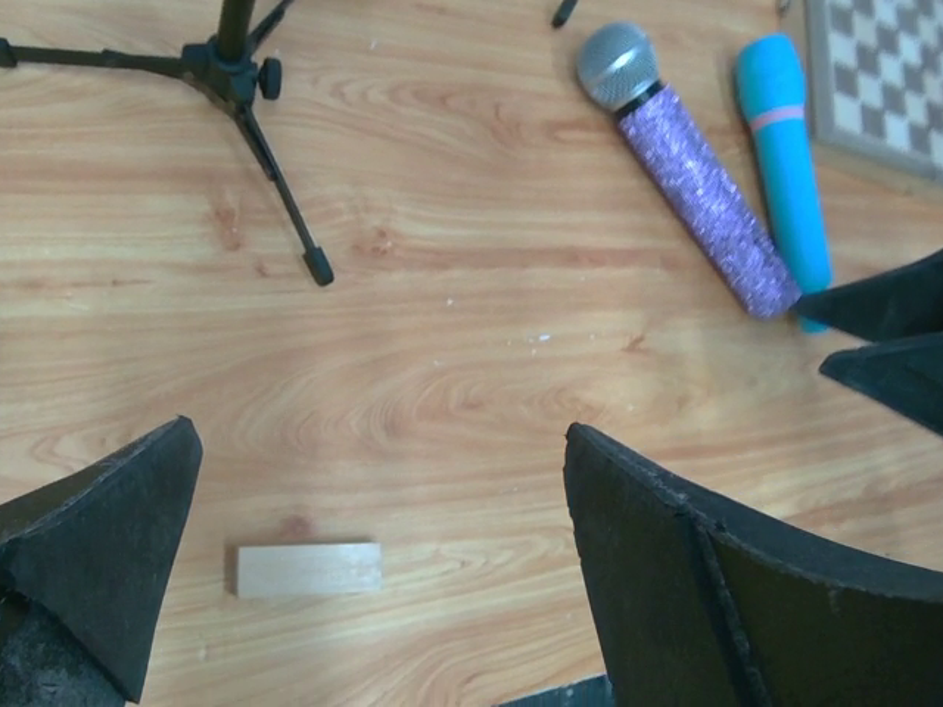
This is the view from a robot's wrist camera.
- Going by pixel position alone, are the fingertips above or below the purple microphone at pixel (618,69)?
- below
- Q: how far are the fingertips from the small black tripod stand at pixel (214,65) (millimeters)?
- 254 mm
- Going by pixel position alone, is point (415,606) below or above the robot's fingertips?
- below
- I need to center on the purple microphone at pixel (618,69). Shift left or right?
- right
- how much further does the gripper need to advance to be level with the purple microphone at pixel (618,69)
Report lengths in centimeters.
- 34.2 cm
